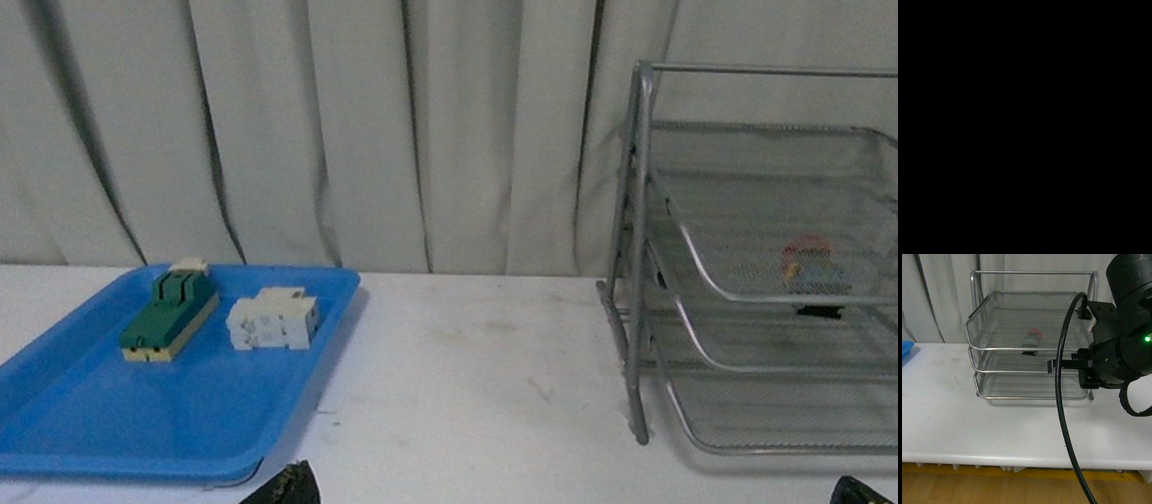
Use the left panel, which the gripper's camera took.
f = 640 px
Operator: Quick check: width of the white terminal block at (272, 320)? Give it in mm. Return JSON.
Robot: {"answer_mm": 84}
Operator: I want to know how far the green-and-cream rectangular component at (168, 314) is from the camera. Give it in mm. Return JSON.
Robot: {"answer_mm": 610}
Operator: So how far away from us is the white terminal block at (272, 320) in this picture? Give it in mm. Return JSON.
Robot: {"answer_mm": 593}
